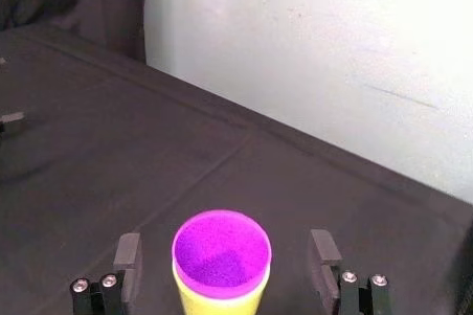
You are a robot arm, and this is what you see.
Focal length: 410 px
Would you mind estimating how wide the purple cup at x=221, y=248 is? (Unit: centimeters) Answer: Around 6.2 centimeters across.
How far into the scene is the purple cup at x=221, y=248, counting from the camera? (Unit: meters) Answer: 0.286 meters.
